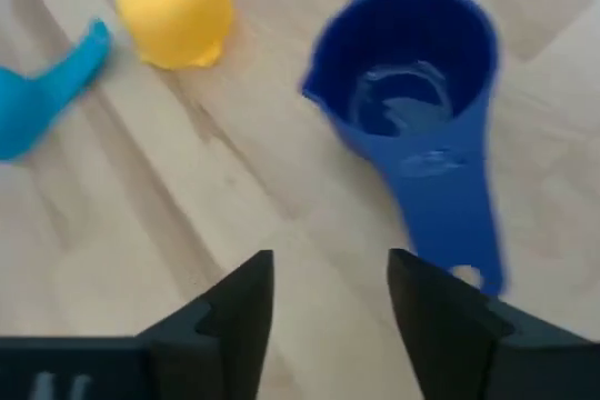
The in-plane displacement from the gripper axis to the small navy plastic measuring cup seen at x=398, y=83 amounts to 4 centimeters right and 5 centimeters up.
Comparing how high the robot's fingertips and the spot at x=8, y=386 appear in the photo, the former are higher.
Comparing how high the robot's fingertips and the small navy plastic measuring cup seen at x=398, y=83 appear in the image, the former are lower.
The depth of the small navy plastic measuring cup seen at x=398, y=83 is 18 centimeters.
